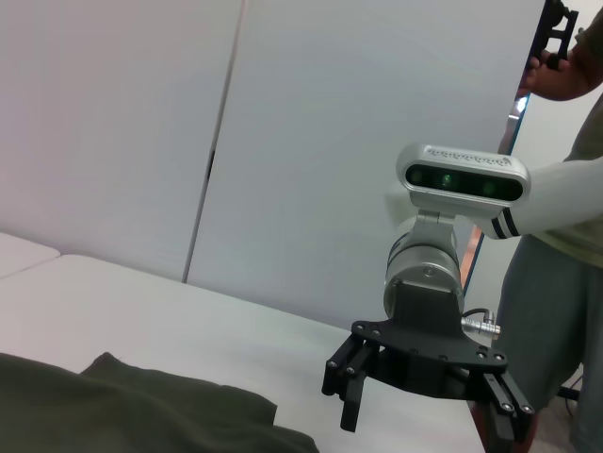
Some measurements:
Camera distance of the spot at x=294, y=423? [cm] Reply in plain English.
I'd estimate 54.2 cm.
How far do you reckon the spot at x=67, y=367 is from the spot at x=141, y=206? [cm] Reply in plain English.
They're about 34.9 cm apart.
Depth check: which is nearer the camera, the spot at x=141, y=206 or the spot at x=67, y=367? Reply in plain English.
The spot at x=67, y=367 sits closer.
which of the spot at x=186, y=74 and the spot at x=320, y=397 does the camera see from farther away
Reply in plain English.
The farther one is the spot at x=186, y=74.
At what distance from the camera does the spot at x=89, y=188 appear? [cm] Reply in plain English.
Depth: 85.5 cm.
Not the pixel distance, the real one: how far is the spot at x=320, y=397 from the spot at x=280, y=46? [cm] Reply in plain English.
That's roughly 46.6 cm.
